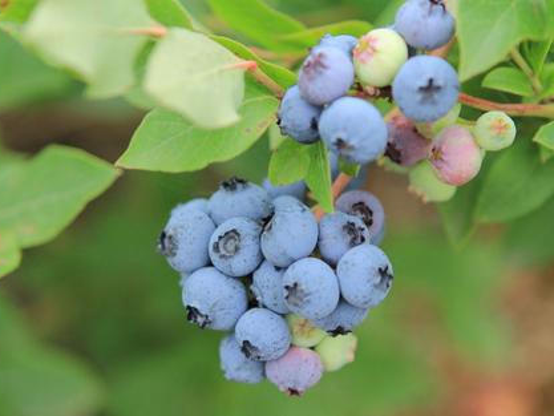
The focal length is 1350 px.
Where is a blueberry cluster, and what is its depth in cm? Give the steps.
Location: (279, 277)
Endpoints: (165, 229), (364, 314)
Size in pixels = sqrt((364 - 165)^2 + (314 - 229)^2) = 216 px
Actual size: about 4.9 cm
Depth = focal length * actual size / size in pixels = 1350 * 4.9 / 216 = 30.6 cm
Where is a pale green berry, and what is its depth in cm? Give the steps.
Location: (379, 57)
Endpoints: (364, 84), (393, 31)
Size in pixels = sqrt((393 - 364)^2 + (84 - 31)^2) = 60 px
Actual size: about 1.3 cm
Depth = focal length * actual size / size in pixels = 1350 * 1.3 / 60 = 29.2 cm
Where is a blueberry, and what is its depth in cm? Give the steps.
Location: (425, 88)
Endpoints: (403, 112), (449, 64)
Size in pixels = sqrt((449 - 403)^2 + (112 - 64)^2) = 66 px
Actual size: about 1.4 cm
Depth = focal length * actual size / size in pixels = 1350 * 1.4 / 66 = 28.6 cm
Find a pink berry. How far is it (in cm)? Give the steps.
Location: (456, 156)
Endpoints: (451, 126), (460, 185)
Size in pixels = sqrt((460 - 451)^2 + (185 - 126)^2) = 60 px
Actual size: about 1.4 cm
Depth = focal length * actual size / size in pixels = 1350 * 1.4 / 60 = 31.5 cm
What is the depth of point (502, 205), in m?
0.370
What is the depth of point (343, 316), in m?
0.305
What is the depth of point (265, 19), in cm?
37.5
